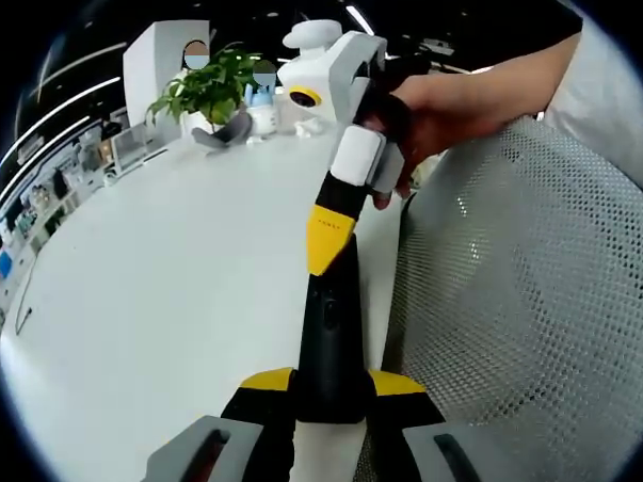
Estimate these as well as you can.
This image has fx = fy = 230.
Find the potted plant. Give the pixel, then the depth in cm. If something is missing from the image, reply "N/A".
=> (211, 90), 45.9 cm
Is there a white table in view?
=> Yes.
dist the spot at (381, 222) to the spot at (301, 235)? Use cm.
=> About 8.3 cm.
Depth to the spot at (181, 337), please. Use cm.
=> About 13.5 cm.
